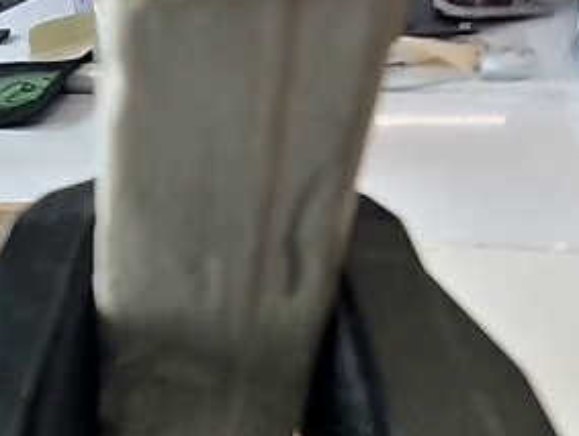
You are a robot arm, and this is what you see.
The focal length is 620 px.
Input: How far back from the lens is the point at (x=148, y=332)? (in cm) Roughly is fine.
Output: 6cm
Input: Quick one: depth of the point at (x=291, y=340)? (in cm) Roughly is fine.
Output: 7cm
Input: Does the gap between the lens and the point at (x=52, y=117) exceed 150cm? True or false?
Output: False
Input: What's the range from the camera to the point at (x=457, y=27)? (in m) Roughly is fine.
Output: 0.76m
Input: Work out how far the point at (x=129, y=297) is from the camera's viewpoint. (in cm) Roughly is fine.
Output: 6cm
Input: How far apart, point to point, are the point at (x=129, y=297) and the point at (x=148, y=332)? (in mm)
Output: 5mm
